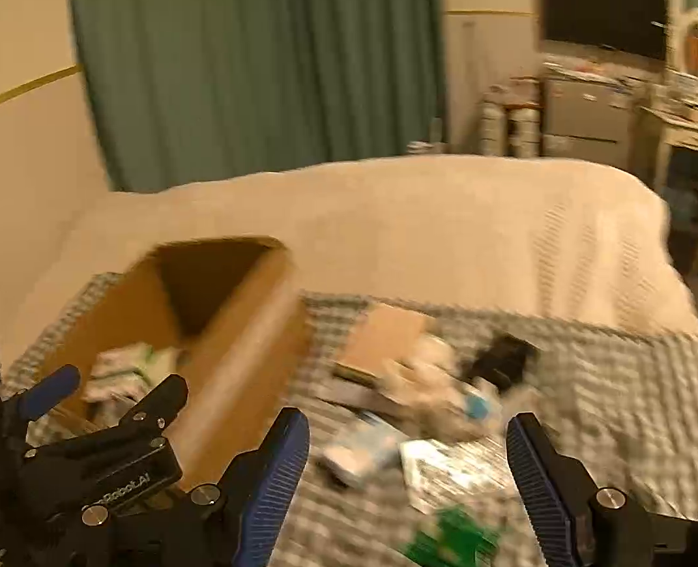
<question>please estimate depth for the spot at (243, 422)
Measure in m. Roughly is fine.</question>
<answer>0.34 metres.</answer>
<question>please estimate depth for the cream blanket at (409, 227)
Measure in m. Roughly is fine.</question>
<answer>0.60 metres.</answer>
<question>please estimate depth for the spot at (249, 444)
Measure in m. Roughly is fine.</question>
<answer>0.35 metres.</answer>
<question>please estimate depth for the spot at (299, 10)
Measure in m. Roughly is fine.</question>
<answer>2.06 metres.</answer>
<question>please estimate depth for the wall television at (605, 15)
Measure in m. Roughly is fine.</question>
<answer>1.45 metres.</answer>
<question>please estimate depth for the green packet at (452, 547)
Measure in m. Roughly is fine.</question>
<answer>0.25 metres.</answer>
